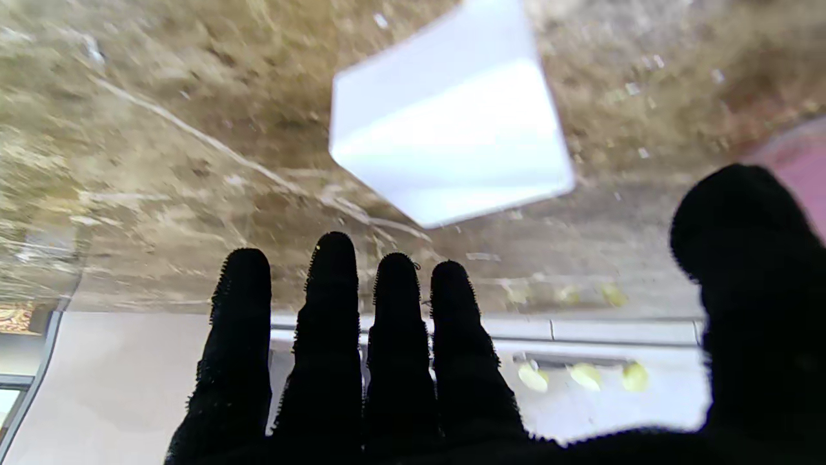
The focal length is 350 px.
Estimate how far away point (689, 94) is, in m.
0.118
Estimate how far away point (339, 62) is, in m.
0.107
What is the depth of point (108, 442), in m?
0.459
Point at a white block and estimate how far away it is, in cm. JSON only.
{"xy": [444, 139], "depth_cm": 9.4}
